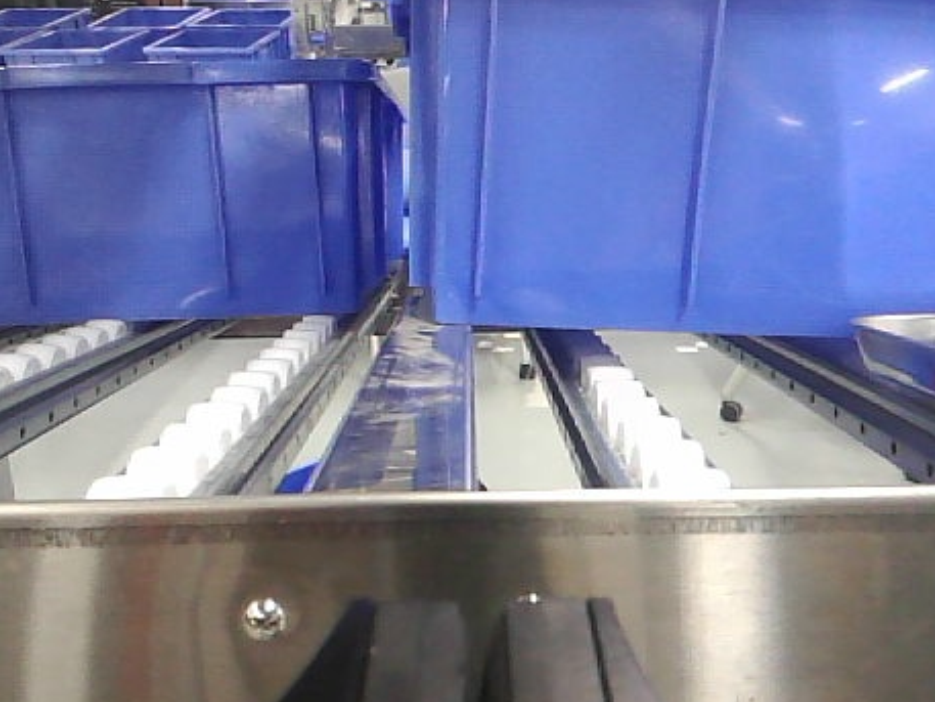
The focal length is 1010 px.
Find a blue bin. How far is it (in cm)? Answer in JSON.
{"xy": [156, 191], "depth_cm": 68.0}
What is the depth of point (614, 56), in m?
0.45
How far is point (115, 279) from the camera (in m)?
0.70
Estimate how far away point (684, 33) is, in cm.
44.9
